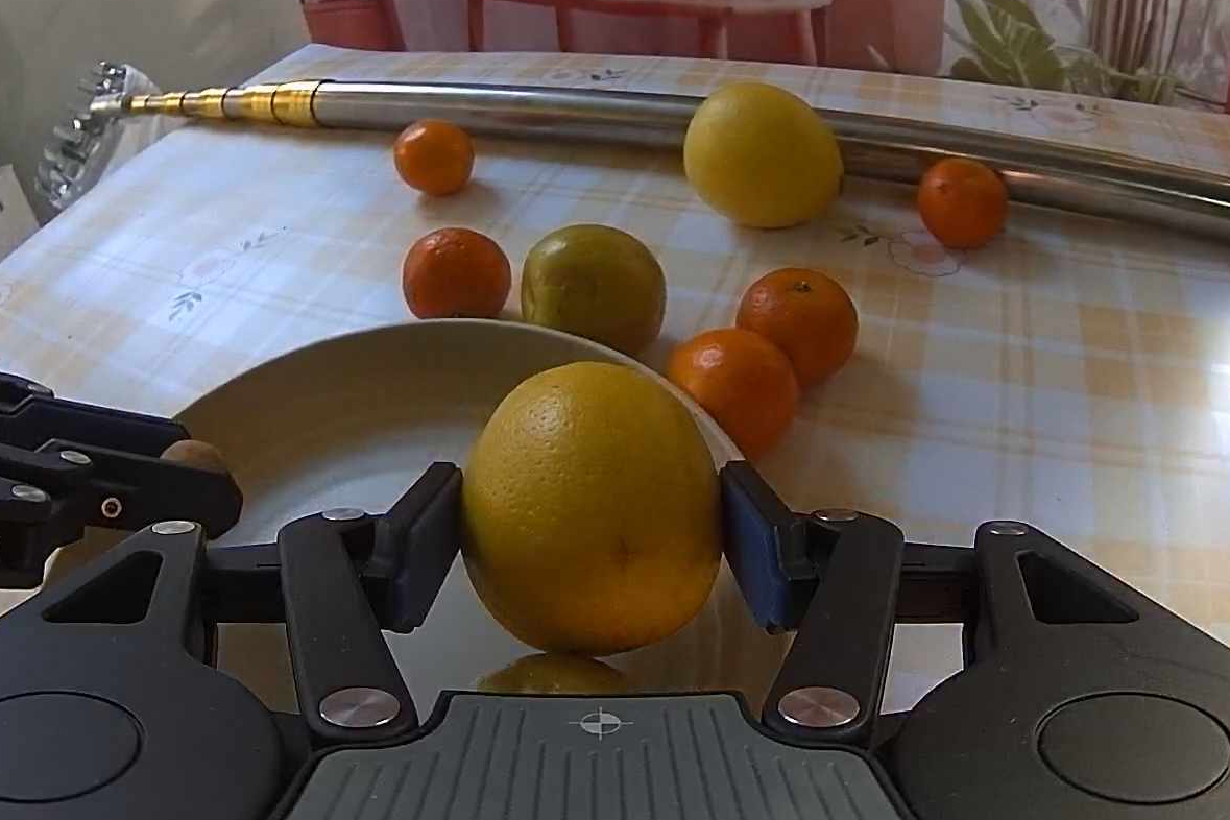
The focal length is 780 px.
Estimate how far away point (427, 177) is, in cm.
35.2
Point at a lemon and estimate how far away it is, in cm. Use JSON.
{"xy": [588, 515], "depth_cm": 11.5}
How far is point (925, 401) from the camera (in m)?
0.222
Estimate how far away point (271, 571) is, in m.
0.085
